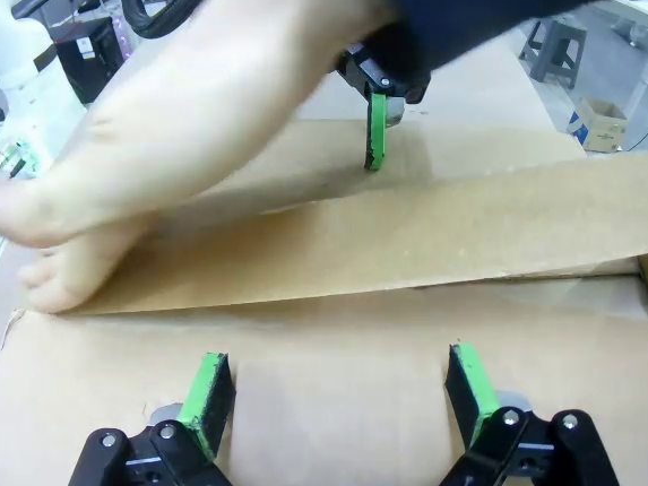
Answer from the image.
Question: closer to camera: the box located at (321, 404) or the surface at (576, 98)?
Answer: the box located at (321, 404)

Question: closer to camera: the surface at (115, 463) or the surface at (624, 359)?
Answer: the surface at (115, 463)

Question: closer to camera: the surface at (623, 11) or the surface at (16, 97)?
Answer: the surface at (16, 97)

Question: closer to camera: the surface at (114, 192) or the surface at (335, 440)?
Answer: the surface at (114, 192)

